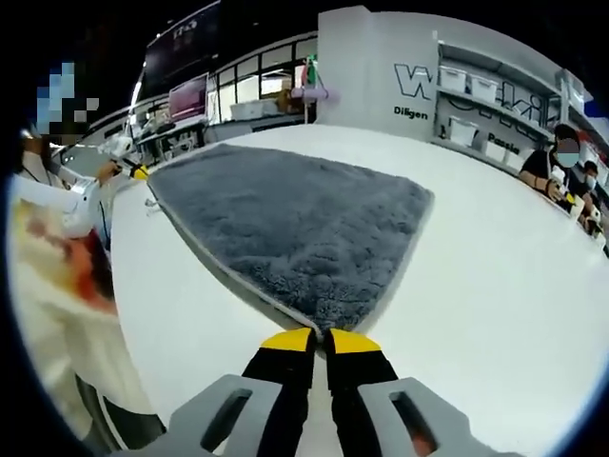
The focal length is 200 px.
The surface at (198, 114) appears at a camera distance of 73cm.
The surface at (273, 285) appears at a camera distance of 15cm.
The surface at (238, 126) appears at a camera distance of 219cm.
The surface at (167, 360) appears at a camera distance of 9cm.
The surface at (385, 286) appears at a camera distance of 15cm.
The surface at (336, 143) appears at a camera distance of 62cm.
